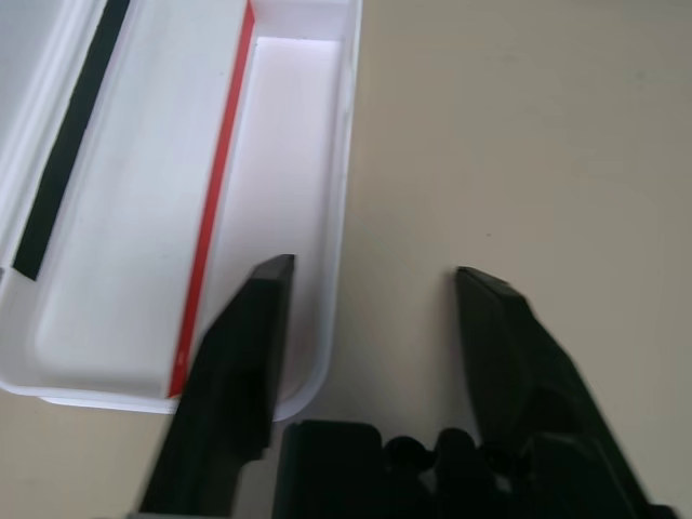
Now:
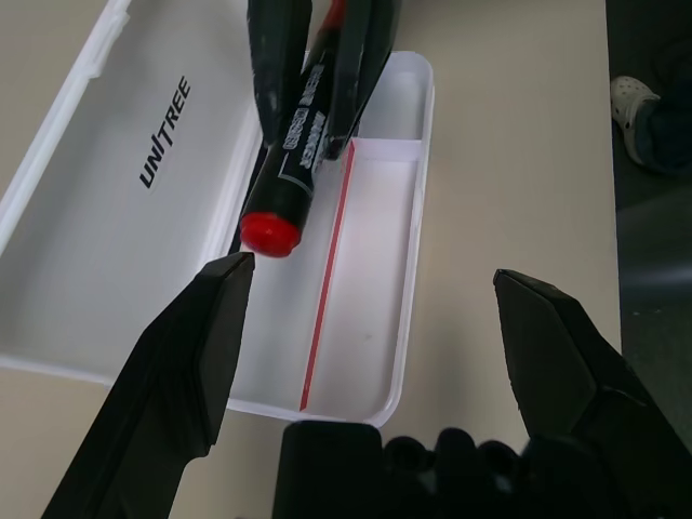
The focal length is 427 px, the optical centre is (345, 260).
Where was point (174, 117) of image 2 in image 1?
out of view
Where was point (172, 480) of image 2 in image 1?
on the gripper
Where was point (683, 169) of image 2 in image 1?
out of view
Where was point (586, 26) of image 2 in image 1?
out of view
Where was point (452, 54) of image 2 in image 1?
out of view
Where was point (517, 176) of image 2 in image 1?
out of view
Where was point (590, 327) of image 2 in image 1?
on the gripper
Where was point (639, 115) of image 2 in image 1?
out of view
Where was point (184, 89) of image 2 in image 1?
out of view
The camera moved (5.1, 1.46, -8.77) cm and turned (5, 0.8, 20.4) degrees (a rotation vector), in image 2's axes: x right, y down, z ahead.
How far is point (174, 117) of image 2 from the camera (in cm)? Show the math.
In image 1: out of view, so can't triangulate
Depth by eye ≈ 17.6 cm
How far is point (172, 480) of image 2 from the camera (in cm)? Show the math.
In image 1: it moves with the camera, so can't triangulate
Depth by eye ≈ 8.0 cm
